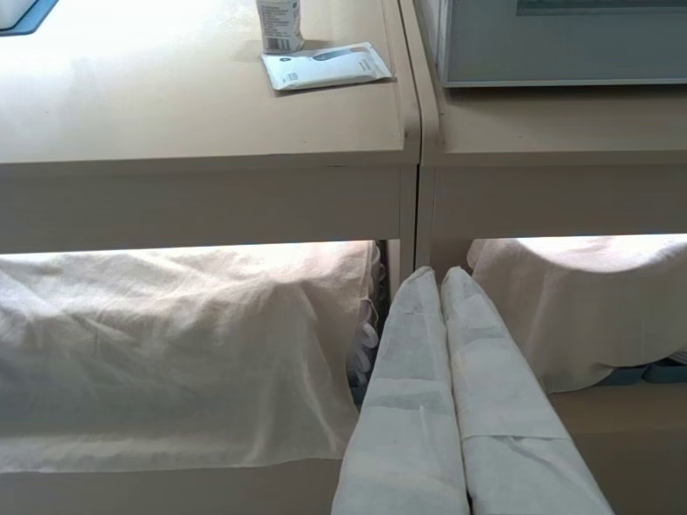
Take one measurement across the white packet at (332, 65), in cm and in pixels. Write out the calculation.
True span ≈ 12.0 cm
Opposite edges: (268, 73), (382, 60)
Span in pixels = √((382 − 268)² + (73 − 60)²) = 115 px
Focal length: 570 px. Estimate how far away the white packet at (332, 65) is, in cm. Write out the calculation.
Depth = focal length × true span / span in pixels = 570 × 12.0 / 115 = 59.5 cm
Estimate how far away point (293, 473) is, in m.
0.898
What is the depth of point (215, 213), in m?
0.520
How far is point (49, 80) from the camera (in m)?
0.583
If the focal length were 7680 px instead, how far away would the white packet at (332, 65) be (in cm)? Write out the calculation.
Depth = focal length × true span / span in pixels = 7680 × 12.0 / 115 = 801.4 cm
